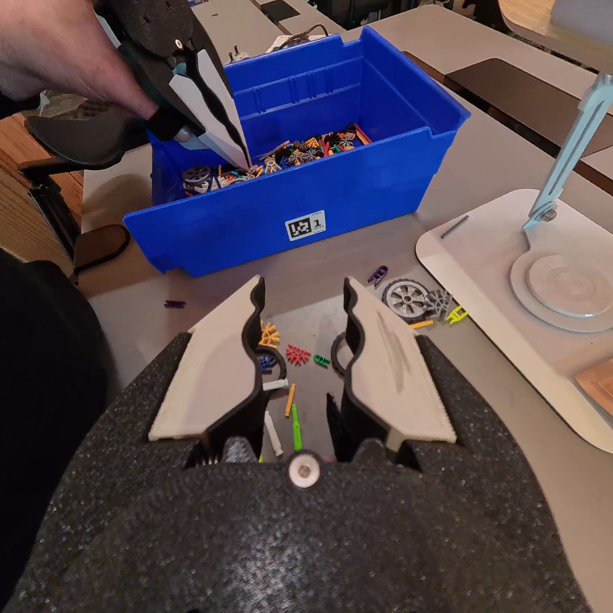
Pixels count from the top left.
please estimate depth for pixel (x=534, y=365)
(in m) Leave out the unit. 0.204
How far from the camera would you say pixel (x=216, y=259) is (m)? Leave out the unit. 0.266
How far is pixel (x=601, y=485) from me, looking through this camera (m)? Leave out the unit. 0.169
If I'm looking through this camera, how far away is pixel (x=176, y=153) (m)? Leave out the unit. 0.345
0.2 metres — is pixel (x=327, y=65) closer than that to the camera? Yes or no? No.
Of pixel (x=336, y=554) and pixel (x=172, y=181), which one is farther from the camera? pixel (x=172, y=181)
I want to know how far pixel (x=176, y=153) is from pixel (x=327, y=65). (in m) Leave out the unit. 0.221
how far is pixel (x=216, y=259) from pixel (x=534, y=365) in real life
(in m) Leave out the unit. 0.296
